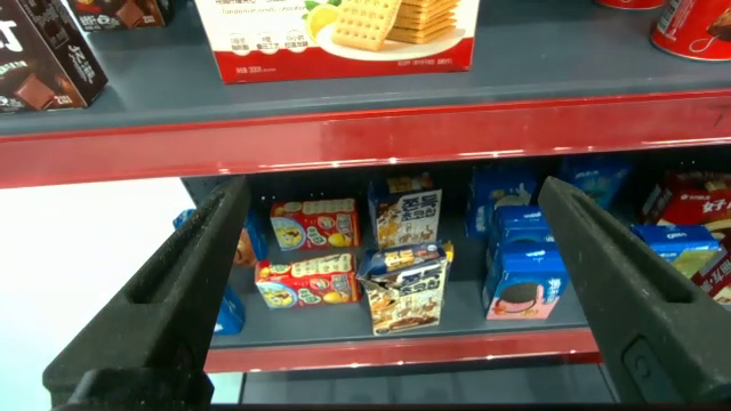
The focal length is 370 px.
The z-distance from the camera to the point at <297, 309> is 67.2 cm.
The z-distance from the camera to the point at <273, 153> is 29.4 cm.
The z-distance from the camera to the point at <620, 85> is 27.7 cm.
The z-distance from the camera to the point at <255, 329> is 65.2 cm.
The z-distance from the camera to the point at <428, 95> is 28.8 cm.
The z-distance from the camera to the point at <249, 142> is 28.9 cm.
